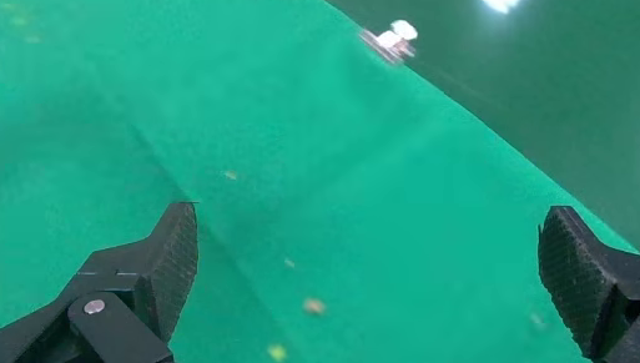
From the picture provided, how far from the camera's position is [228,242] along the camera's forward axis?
0.600 metres

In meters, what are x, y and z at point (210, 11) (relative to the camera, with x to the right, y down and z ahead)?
(-0.160, -0.248, 0.803)

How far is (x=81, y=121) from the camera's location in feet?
2.423

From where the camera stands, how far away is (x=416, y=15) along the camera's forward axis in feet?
2.360

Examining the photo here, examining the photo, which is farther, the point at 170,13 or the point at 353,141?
the point at 170,13

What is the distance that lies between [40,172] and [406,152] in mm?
464

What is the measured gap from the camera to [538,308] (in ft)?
1.644

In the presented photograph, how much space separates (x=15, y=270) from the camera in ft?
2.085

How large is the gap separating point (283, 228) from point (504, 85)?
30.8cm

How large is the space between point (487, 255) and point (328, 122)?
0.244 m

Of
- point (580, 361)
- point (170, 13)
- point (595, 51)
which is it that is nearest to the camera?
point (580, 361)

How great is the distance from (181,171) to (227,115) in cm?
9.3

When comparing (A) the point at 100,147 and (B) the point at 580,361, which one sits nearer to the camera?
(B) the point at 580,361

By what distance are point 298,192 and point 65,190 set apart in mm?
299

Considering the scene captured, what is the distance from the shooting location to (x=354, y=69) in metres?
0.693

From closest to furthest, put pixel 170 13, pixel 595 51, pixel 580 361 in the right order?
pixel 580 361 < pixel 595 51 < pixel 170 13

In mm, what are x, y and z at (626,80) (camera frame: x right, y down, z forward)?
(349, -115, 606)

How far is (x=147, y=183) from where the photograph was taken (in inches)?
26.06

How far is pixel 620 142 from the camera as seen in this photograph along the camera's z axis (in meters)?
0.569

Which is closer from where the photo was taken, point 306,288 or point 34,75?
point 306,288

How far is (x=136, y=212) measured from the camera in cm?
64.3

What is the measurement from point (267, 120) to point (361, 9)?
0.694 feet

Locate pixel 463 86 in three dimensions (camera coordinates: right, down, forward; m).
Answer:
(0.172, -0.113, 0.646)
